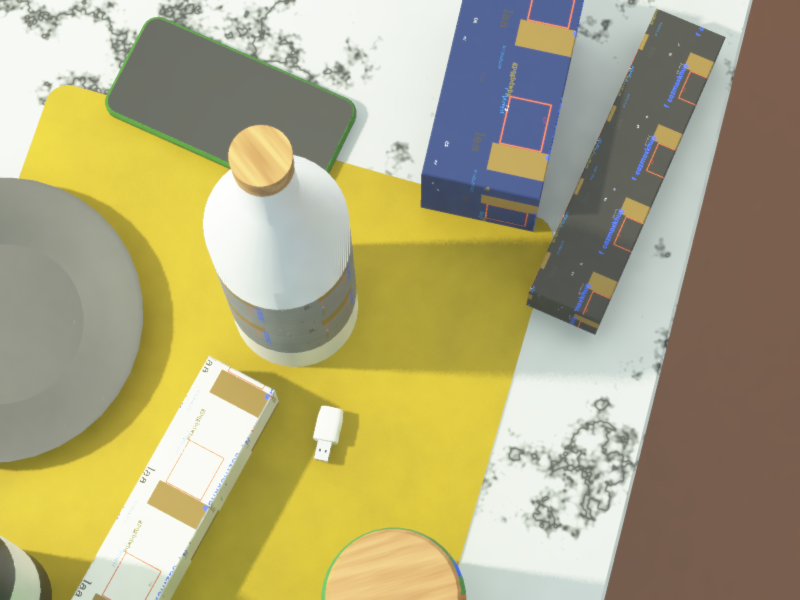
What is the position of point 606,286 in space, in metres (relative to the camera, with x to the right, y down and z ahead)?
(0.122, -0.008, 1.204)

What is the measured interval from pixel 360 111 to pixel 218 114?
0.290 feet

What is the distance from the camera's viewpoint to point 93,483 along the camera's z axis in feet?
3.985

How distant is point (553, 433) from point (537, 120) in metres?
0.188

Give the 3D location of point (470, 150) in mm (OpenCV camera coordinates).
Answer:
(41, -87, 1188)

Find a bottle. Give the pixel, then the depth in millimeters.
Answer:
[282, 250], 1022 millimeters

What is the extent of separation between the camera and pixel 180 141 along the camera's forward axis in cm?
125.6

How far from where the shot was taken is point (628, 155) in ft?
4.013

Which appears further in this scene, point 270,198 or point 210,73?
point 210,73

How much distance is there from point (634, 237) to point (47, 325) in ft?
1.175

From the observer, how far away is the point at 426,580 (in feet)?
3.477

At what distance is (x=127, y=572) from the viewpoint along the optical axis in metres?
1.162

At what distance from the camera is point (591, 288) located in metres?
1.204

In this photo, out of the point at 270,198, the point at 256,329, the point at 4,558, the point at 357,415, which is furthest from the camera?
the point at 357,415

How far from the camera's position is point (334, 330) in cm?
117.9

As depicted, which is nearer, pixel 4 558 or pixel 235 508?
pixel 4 558

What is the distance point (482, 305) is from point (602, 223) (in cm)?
9.0

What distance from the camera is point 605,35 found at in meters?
1.281

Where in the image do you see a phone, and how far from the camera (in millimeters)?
(222, 97), 1263 millimeters
